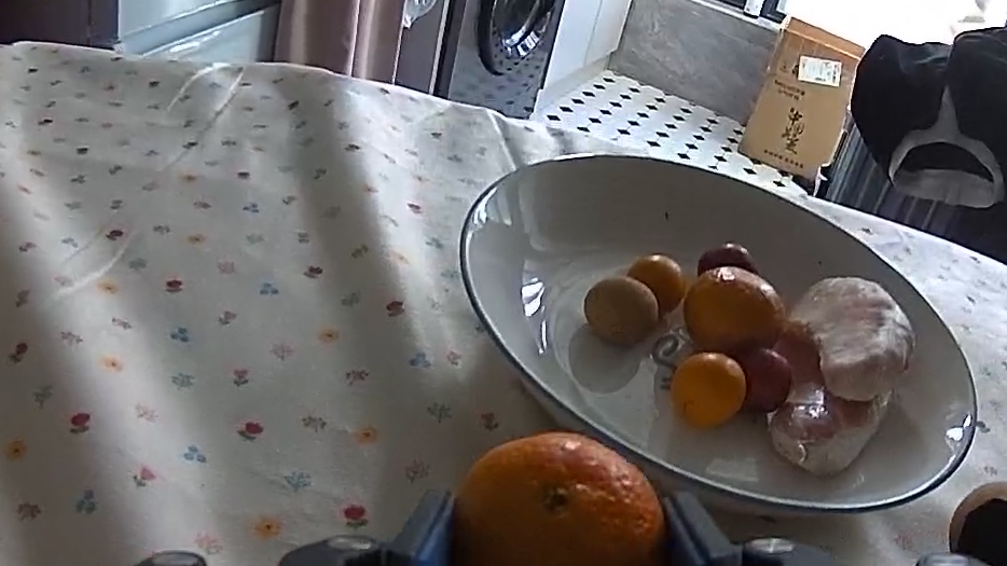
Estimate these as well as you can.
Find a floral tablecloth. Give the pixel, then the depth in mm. column 90, row 302, 246mm
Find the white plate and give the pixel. column 510, row 225
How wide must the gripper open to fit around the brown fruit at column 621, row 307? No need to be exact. Somewhere near 26mm.
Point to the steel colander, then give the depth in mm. I don't see the steel colander anywhere in the frame.
